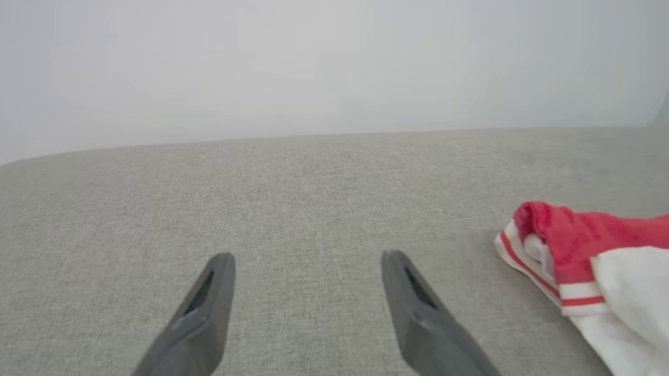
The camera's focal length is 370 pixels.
<question>How far away does the spot at 23,368 sit from the point where this was shot? In cm, please.</question>
<answer>16.8</answer>
<question>Is it the spot at 302,356 or the spot at 382,180 that's closer to the camera?</question>
<answer>spot at 302,356</answer>
<question>Please report the distance between the lens and the spot at 256,200. In cm, please.</question>
<answer>28.7</answer>
<question>checking depth order, the spot at 21,184 or the spot at 83,311 nearer the camera?</question>
<answer>spot at 83,311</answer>
<question>How far does the camera sit from the spot at 484,311? In cm, please.</question>
<answer>20.0</answer>
